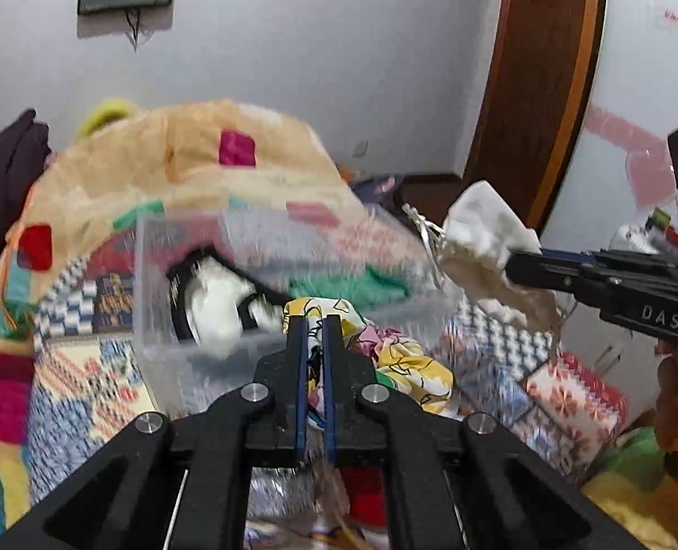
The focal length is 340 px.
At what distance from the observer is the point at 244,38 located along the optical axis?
1172mm

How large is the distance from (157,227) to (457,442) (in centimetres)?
29.1

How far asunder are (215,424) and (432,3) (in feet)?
6.95

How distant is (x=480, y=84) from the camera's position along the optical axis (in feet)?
6.23

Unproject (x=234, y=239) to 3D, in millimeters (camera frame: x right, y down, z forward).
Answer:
(-128, -42, 403)

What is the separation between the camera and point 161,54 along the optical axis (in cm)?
104.9

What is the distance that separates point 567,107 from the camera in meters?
0.94

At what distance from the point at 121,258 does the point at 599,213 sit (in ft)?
4.50

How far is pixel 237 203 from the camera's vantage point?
512 mm

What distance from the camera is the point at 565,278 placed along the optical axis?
0.15m

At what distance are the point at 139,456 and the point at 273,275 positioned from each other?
315 millimetres

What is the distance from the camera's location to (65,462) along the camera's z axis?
0.15 m

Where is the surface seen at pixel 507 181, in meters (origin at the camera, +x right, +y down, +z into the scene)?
(1.089, -0.568, 1.939)

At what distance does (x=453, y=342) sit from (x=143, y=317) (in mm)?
281

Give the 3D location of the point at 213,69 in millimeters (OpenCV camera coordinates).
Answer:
(-533, -874, 1204)

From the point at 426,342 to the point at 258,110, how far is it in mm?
708

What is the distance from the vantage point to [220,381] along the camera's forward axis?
8.10 inches

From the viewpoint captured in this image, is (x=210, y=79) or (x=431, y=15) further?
(x=431, y=15)

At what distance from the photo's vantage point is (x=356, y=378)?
94 millimetres

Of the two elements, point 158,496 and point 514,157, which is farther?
point 514,157

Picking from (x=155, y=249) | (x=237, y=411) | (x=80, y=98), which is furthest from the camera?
(x=80, y=98)

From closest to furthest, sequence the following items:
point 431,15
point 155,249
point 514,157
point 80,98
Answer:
point 155,249 → point 80,98 → point 431,15 → point 514,157

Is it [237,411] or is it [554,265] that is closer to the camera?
[237,411]
